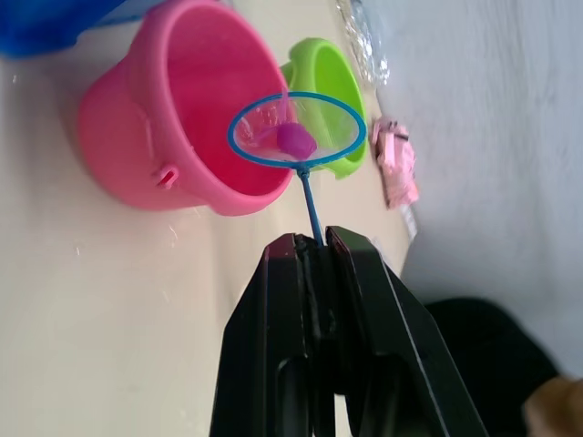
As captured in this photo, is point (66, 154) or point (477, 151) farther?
point (477, 151)

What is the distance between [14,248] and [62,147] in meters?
0.057

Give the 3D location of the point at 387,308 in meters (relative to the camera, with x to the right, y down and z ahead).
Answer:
(0.017, 0.016, 0.062)

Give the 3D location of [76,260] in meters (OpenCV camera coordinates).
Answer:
(-0.114, 0.024, 0.187)

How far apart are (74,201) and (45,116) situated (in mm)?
45

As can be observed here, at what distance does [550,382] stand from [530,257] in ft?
0.958

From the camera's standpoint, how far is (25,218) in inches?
6.70

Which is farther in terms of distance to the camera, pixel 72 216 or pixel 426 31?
pixel 426 31

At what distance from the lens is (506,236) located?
0.807 meters

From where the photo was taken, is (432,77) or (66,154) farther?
(432,77)

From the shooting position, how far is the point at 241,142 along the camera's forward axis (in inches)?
6.42

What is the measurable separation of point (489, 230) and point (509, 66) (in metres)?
0.363

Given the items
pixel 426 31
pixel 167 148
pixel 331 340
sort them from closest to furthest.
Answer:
pixel 331 340 < pixel 167 148 < pixel 426 31

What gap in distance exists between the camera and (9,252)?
164 mm

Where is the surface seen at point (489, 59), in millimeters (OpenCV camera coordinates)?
(347, -274, 619)

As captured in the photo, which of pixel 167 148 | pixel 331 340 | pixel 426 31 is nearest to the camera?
pixel 331 340

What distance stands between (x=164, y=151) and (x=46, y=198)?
7.4 cm

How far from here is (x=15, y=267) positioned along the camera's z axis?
0.165 metres

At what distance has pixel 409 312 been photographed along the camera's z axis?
6.2 centimetres

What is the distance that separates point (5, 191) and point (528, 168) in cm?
82.4

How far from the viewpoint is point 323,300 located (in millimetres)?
70

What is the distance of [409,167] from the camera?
2.207ft

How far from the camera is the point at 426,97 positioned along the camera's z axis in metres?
0.698
